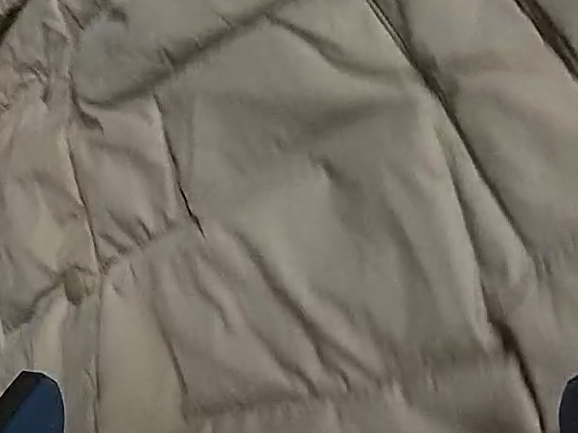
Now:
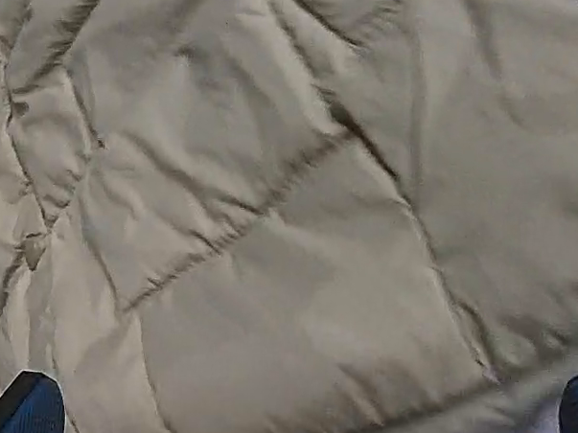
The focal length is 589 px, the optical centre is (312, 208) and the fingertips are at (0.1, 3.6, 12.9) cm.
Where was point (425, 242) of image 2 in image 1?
out of view
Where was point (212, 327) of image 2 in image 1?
out of view
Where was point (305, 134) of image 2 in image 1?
[459, 334]
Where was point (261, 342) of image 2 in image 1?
out of view
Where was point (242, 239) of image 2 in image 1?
[355, 404]
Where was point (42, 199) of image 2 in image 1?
[98, 235]
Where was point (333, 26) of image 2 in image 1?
[519, 228]
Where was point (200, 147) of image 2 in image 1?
[329, 292]
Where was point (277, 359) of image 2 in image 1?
out of view
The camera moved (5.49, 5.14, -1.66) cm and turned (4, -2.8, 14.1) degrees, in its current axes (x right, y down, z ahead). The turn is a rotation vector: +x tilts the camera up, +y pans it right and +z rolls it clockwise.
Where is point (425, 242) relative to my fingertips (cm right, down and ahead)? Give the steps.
Match in image 1: out of view, so can't triangulate
Depth by eye ≈ 13.2 cm
Right of the camera = (x − centre x) × depth / focal length = (425 − 312) × 13.2 / 589 = 2.5 cm
Down from the camera = (y − centre y) × depth / focal length = (242 − 208) × 13.2 / 589 = 0.8 cm
From the fingertips = (right, down, depth) − fingertips = (2.5, 0.8, 13.2) − (0.1, 3.6, 12.9) = (2.4, -2.8, 0.3) cm
Would closing now pinch that exact spot? no
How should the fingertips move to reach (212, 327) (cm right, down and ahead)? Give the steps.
Match in image 1: out of view, so can't triangulate
Depth by eye ≈ 16.8 cm
Right of the camera = (x − centre x) × depth / focal length = (212 − 312) × 16.8 / 589 = -2.9 cm
Down from the camera = (y − centre y) × depth / focal length = (327 − 208) × 16.8 / 589 = 3.4 cm
From the fingertips = (right, down, depth) − fingertips = (-2.9, 3.4, 16.8) − (0.1, 3.6, 12.9) = (-3.0, -0.2, 3.9) cm
Would closing now pinch that exact spot? no
